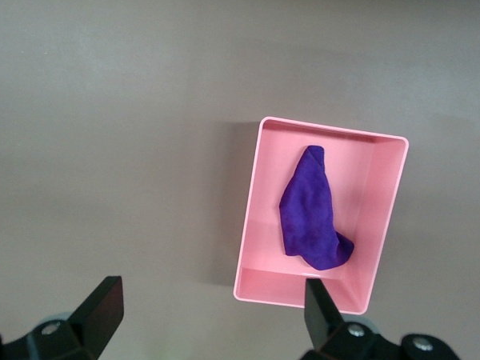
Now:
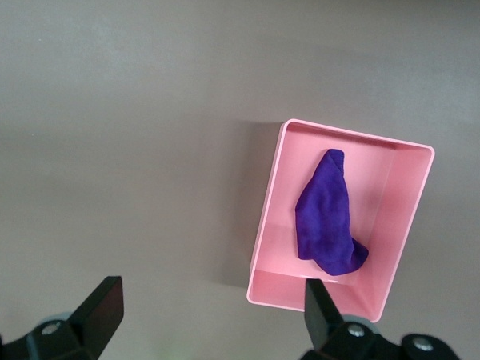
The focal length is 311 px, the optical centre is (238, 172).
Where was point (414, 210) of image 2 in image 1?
[392, 200]
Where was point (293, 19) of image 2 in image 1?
[266, 21]
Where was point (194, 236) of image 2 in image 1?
[182, 237]
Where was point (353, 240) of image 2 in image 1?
[337, 234]
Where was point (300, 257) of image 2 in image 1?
[287, 253]
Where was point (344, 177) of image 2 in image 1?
[325, 172]
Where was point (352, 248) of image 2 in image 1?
[337, 242]
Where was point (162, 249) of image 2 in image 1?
[151, 251]
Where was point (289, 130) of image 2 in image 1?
[266, 127]
